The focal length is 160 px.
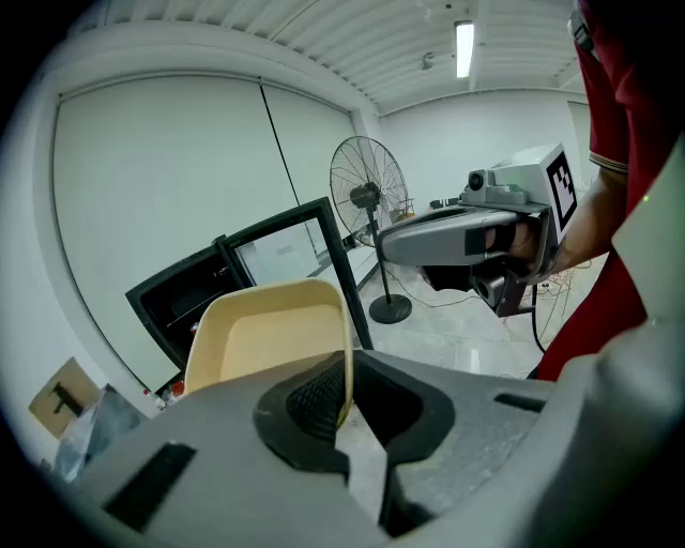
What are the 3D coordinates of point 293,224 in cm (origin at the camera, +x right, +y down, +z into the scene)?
(-14.6, -14.3, 44.6)

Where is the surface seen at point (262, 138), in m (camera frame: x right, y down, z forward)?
(-0.775, -1.288, 1.176)

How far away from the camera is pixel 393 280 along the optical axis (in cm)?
200.9

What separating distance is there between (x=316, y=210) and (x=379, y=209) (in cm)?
94.1

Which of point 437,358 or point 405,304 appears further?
point 405,304

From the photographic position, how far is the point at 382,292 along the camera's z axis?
1.891 meters

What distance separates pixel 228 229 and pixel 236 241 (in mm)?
805

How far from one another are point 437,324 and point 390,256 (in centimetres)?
141.8

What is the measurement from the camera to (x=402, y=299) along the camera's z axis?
160.4 cm

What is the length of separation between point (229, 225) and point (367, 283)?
1723mm

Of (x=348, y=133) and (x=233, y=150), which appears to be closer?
(x=233, y=150)

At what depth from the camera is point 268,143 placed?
1.226 metres

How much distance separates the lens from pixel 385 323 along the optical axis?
143.5 centimetres

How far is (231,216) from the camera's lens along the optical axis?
1.054 meters

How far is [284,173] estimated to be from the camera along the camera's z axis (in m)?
1.394

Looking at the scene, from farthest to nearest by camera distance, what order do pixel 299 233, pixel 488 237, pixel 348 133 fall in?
1. pixel 348 133
2. pixel 299 233
3. pixel 488 237

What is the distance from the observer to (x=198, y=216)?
2.820 feet

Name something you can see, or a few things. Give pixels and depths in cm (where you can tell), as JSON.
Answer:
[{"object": "fridge", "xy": [188, 295]}, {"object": "container", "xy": [263, 336]}, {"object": "standing fan", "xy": [368, 193], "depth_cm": 114.5}]
